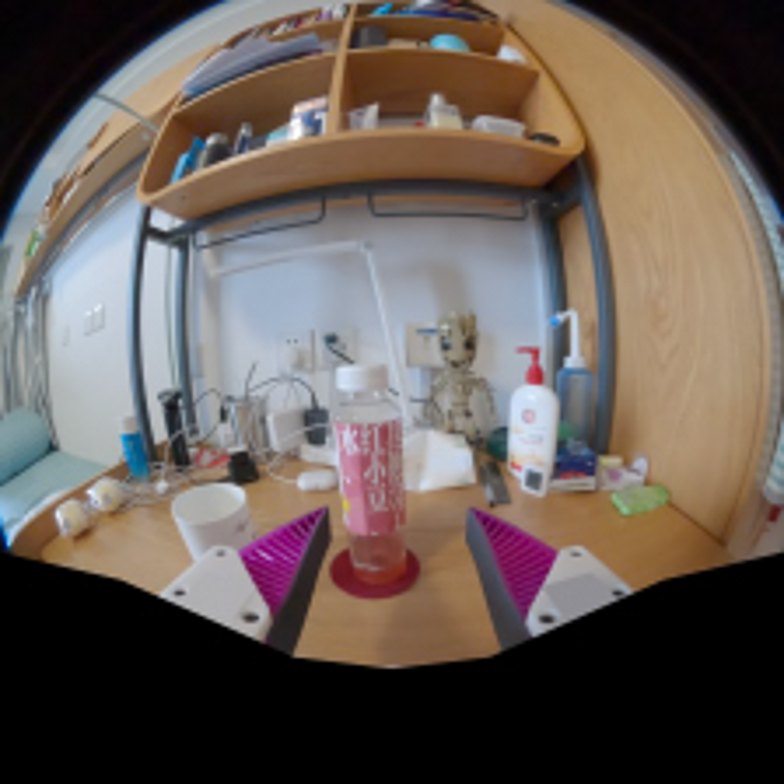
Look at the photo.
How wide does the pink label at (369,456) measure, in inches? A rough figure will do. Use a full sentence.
From the image, the width of the pink label at (369,456) is estimated at 2 inches.
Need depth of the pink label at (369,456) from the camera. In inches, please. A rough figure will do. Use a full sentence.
The range from the camera to the pink label at (369,456) is 8 inches.
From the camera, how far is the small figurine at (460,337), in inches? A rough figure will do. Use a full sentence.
From the lens, the small figurine at (460,337) is about 18 inches away.
